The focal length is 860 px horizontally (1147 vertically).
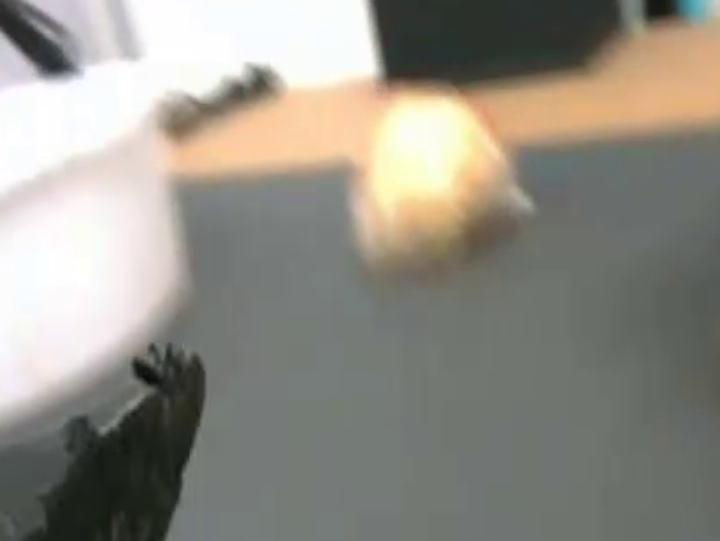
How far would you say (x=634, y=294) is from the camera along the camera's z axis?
0.39 metres

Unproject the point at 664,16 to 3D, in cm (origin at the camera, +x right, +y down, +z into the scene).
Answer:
(33.0, -20.6, 91.1)

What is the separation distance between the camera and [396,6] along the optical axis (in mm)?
769

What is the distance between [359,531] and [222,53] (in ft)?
2.69

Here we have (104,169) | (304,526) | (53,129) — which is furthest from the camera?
(53,129)

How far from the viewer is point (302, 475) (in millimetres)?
350

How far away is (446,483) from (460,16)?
1.591 ft

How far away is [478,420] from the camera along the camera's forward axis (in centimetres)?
34.3

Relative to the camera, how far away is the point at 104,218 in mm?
440

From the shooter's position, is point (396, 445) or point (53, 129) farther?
point (53, 129)

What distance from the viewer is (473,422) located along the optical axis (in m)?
0.34

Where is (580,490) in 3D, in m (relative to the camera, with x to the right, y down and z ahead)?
(0.076, 0.057, 0.285)

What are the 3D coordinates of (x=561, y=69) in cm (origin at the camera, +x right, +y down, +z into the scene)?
(16.9, -12.5, 71.2)

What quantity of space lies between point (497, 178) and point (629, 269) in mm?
85

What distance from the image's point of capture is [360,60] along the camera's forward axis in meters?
0.96

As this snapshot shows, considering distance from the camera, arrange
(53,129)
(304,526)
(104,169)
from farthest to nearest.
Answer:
(53,129) → (104,169) → (304,526)

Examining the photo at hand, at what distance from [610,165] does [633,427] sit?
0.25 metres

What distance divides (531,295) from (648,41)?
0.39 metres

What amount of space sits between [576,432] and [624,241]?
148mm

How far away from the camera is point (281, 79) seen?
3.368ft

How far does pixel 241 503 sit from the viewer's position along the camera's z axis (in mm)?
345
